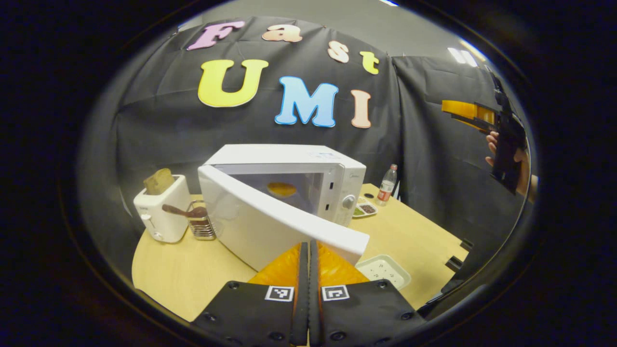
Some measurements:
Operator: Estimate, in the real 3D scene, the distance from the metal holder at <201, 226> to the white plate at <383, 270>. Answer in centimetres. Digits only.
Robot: 55.7
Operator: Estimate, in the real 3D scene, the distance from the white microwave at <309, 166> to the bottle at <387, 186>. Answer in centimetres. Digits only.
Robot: 48.1
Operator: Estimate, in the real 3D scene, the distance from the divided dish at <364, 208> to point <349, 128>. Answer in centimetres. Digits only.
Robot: 60.6
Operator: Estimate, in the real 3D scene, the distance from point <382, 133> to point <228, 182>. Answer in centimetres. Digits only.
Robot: 113.6
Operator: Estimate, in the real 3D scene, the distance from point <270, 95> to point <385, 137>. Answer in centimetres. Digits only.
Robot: 89.5
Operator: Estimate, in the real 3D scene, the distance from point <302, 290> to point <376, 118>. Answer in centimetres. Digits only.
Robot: 122.3
